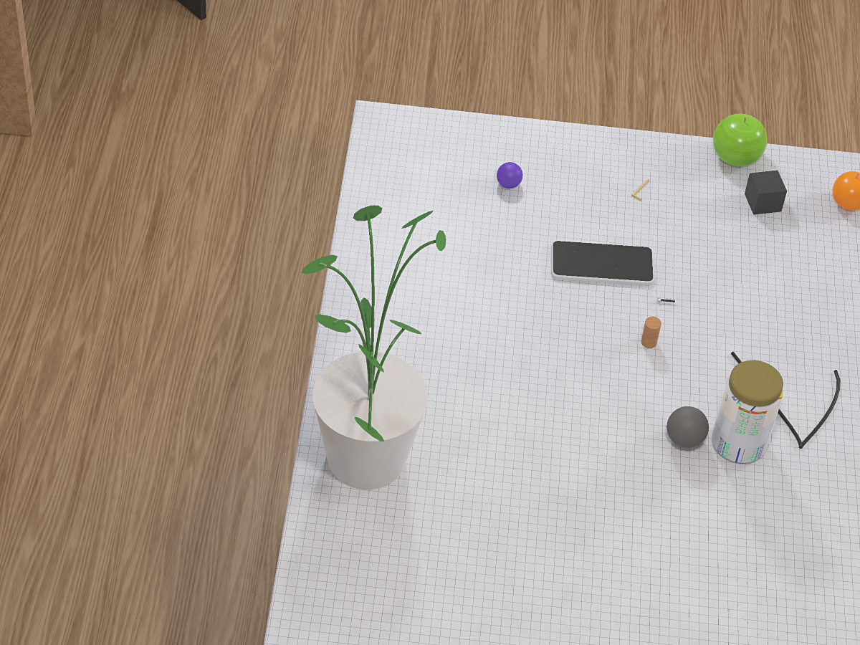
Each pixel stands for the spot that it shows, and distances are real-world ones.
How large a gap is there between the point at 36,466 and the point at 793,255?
136.7 centimetres

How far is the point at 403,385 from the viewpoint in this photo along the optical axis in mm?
2578

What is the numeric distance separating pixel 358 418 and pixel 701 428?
20.33 inches

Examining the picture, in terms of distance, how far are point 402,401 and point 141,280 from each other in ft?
4.319

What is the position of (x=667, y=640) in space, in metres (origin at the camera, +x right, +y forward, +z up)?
(0.298, 2.505, -0.398)

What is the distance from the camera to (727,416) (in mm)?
2641

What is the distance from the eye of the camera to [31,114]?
3969 millimetres

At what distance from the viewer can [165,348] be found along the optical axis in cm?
365.5

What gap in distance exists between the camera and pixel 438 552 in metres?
2.572

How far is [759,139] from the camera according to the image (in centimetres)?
302.7

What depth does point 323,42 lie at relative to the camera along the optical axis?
4.235 meters

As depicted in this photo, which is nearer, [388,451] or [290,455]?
[388,451]

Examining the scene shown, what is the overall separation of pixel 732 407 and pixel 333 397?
0.524 m

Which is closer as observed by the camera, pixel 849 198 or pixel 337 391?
pixel 337 391

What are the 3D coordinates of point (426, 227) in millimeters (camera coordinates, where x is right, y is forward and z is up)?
(-5, 2951, 140)

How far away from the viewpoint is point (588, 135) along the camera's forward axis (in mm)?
3101

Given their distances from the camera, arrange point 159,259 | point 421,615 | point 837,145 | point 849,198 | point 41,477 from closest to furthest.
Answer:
point 421,615 < point 849,198 < point 41,477 < point 159,259 < point 837,145

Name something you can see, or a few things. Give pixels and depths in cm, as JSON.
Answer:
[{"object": "block", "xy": [765, 192], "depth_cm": 297.8}, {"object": "ball", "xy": [687, 427], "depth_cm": 266.7}]
